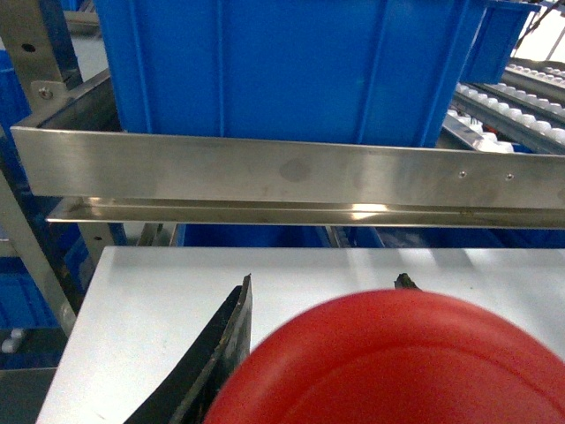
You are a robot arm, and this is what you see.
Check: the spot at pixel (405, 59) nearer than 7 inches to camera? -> No
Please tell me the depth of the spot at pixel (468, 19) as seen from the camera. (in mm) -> 303 millimetres
